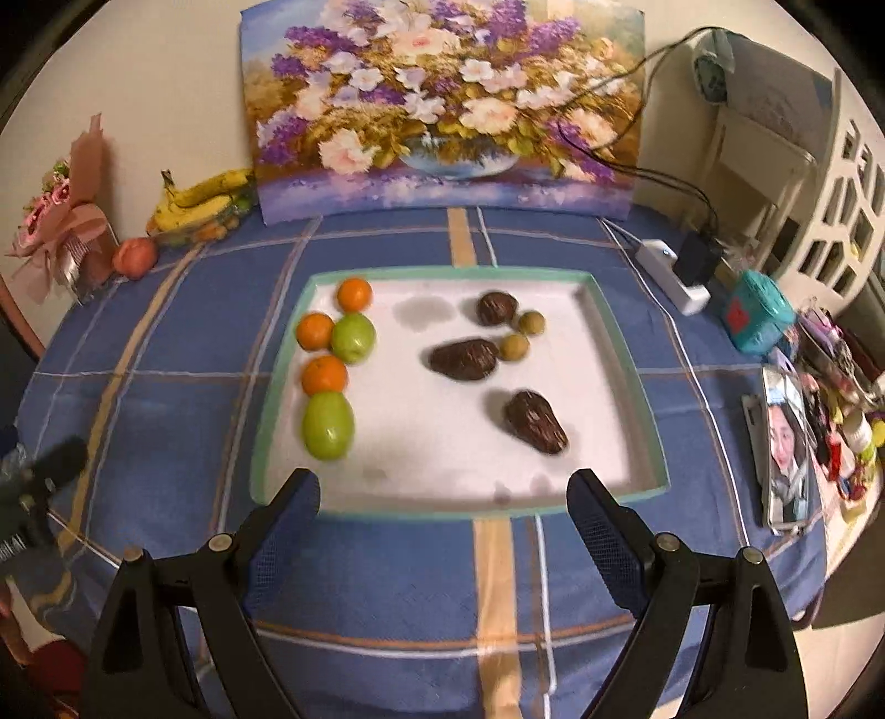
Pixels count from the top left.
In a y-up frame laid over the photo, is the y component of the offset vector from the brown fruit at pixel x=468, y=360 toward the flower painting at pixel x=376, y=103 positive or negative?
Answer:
Positive
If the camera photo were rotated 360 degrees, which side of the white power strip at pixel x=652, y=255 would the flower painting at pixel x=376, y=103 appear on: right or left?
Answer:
Left
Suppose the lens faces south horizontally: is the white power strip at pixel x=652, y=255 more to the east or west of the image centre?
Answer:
West
